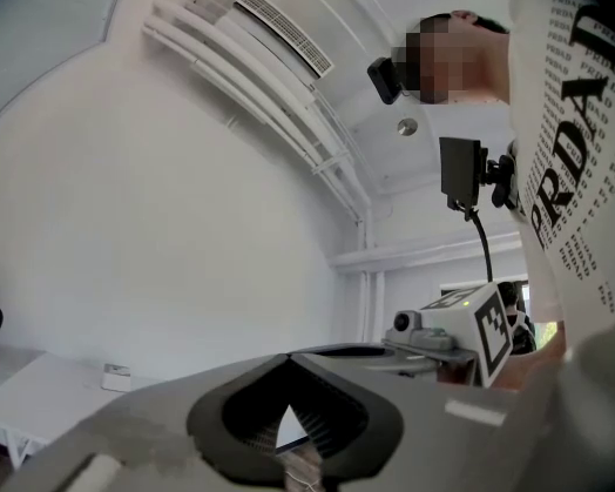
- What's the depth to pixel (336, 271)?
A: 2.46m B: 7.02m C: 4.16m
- A
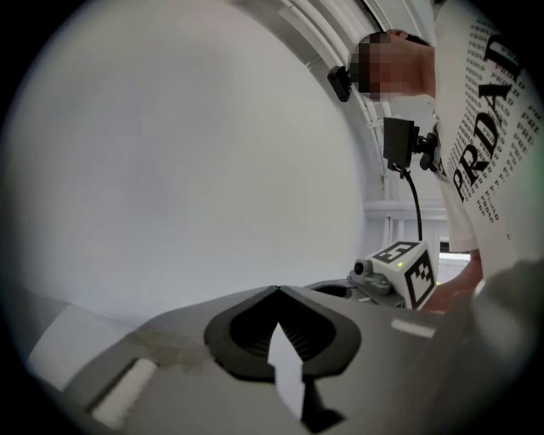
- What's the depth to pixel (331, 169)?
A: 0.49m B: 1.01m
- B
